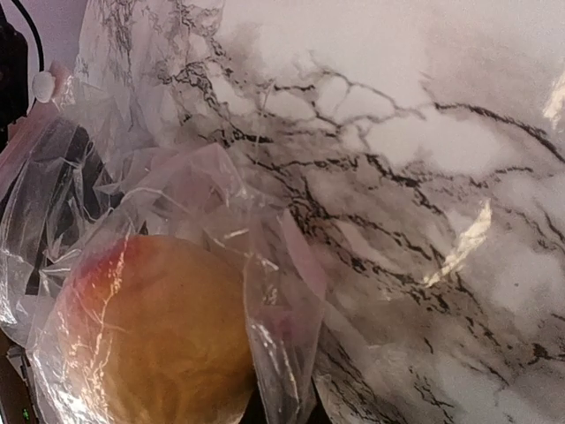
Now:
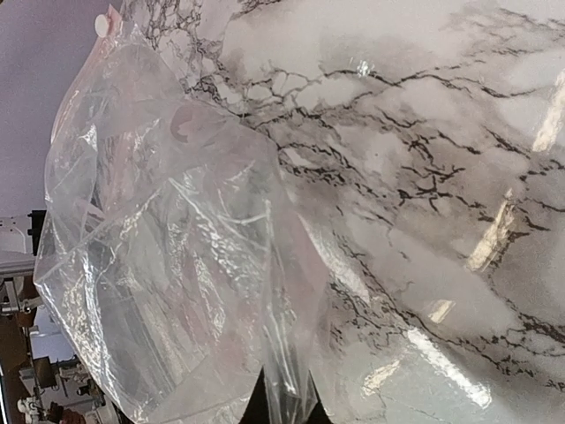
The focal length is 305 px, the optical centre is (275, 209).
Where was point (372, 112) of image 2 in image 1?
[525, 208]
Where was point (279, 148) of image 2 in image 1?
[327, 217]
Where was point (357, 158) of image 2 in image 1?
[481, 280]
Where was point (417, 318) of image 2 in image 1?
out of view
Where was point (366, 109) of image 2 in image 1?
[516, 200]
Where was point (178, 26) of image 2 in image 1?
out of view
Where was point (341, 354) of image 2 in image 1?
out of view
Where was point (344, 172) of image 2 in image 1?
[451, 295]
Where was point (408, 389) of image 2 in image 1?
out of view
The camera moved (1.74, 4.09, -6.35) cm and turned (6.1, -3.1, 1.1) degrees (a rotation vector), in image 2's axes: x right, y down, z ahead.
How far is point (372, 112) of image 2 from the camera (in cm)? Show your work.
Same point in image 1: (525, 208)
Lens distortion: too large to triangulate
Estimated depth ≈ 10.9 cm
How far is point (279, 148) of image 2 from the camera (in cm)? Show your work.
Same point in image 1: (327, 217)
Lens distortion: small
With the camera's turn undone = (327, 217) rotated by (-6.1, 3.1, -1.1) degrees = (345, 249)
Parallax in y = 249 − 148 = 101 px
Pixels from centre = 249 − 209 = 40 px
Depth = (focal length × move down − pixels from centre × move ahead) ÷ parallax = (305 × 4.09 − 40 × (-6.35)) ÷ 101 = (1247.45 − (-254)) ÷ 101 = 1501.45 ÷ 101 = 14.9 cm
